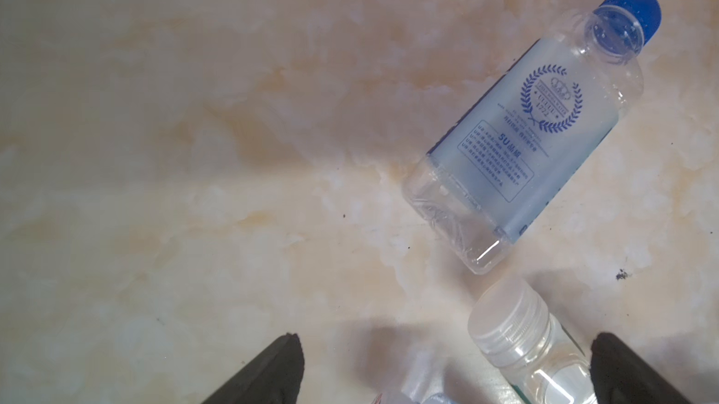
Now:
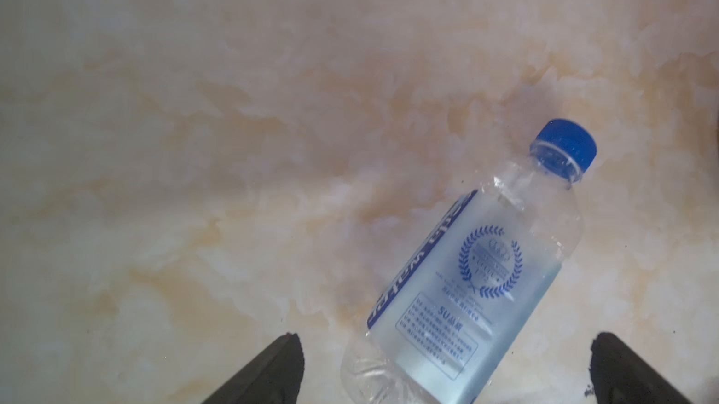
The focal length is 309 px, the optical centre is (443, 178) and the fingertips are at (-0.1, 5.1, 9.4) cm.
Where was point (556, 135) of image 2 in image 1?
[624, 0]
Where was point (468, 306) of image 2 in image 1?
[527, 137]
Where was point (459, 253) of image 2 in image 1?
[521, 87]
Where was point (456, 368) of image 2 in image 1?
[512, 192]
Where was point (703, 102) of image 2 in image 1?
out of view
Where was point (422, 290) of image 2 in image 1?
[484, 118]
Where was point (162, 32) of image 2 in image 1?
out of view
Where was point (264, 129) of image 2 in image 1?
out of view
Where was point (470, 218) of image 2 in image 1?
[533, 58]
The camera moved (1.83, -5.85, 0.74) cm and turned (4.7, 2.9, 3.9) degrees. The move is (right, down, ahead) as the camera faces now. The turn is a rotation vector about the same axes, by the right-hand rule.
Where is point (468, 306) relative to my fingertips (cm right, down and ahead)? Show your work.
Match in image 1: (527, 137)
Lens distortion: small
With the camera's turn undone = (527, 137) rotated by (-4.7, -2.9, -3.9) degrees = (508, 158)
Disparity in y = 158 − 306 = -148 px
Pixels from centre = 158 − 178 = -20 px
Depth = (focal length × move down − pixels from centre × move ahead) / disparity = (309 × (-5.85) − (-20) × 0.74) / (-148) = (-1807.65 − (-14.8)) / (-148) = -1792.85 / (-148) = 12.1 cm
Right of the camera ≈ 1.0 cm
Down from the camera ≈ 4.8 cm
Offset = (right, down, depth) − fingertips = (1.0, 4.8, 12.1) − (-0.1, 5.1, 9.4) = (1.1, -0.3, 2.7) cm
Would the fingertips close on that exact spot? no
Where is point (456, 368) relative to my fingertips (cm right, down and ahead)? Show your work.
Match in image 1: (512, 192)
Lens distortion: small
With the camera's turn undone = (512, 192) rotated by (-4.7, -2.9, -3.9) degrees = (498, 213)
Disparity in y = 213 − 368 = -155 px
Pixels from centre = 213 − 178 = 35 px
Depth = (focal length × move down − pixels from centre × move ahead) / disparity = (309 × (-5.85) − 35 × 0.74) / (-155) = (-1807.65 − 25.9) / (-155) = -1833.55 / (-155) = 11.8 cm
Right of the camera ≈ 0.5 cm
Down from the camera ≈ 6.8 cm
Offset = (right, down, depth) − fingertips = (0.5, 6.8, 11.8) − (-0.1, 5.1, 9.4) = (0.6, 1.7, 2.4) cm
Would the fingertips close on that exact spot? no
